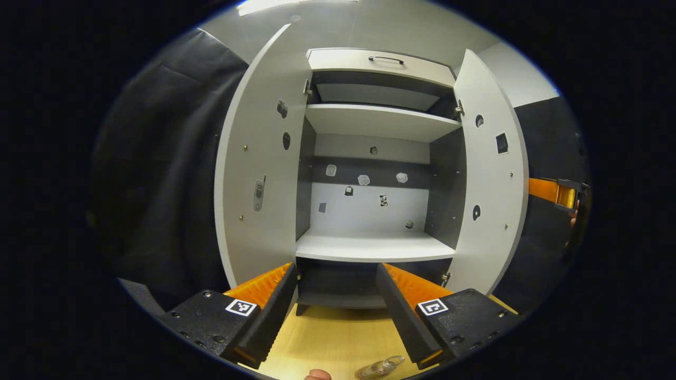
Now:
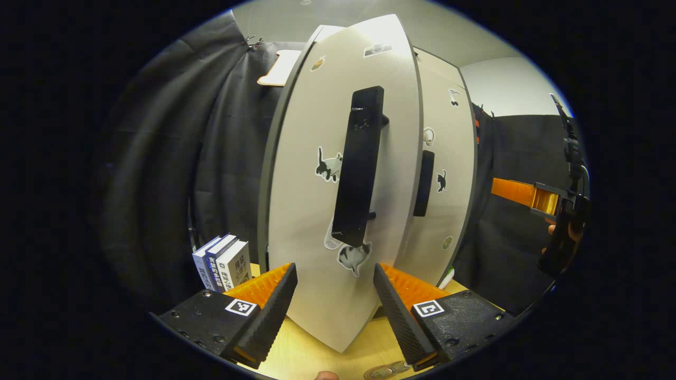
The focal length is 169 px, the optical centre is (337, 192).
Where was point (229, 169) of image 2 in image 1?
hidden
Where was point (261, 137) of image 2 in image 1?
hidden
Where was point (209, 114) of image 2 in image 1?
hidden
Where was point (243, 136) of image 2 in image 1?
hidden
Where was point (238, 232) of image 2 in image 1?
hidden
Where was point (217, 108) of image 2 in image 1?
hidden
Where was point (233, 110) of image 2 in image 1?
hidden
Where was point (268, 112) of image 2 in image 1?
hidden
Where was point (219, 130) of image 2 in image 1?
hidden
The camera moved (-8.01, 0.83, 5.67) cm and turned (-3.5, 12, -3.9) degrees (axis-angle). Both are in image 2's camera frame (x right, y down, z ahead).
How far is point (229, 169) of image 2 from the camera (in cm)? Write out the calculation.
Same point in image 1: hidden, so can't triangulate
Estimated depth ~ 59.4 cm
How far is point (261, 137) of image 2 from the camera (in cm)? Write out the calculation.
Same point in image 1: hidden, so can't triangulate
Estimated depth ~ 62.3 cm
